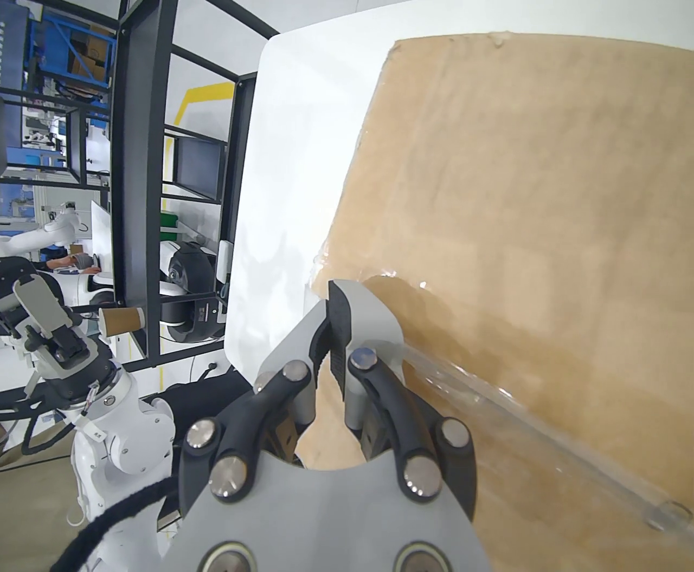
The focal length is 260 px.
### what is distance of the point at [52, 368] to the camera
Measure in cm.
23cm

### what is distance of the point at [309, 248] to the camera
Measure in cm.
40cm

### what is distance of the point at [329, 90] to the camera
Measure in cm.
34cm

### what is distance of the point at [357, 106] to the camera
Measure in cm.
31cm

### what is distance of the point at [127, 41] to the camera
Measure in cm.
59cm

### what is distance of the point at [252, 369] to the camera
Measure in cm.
50cm

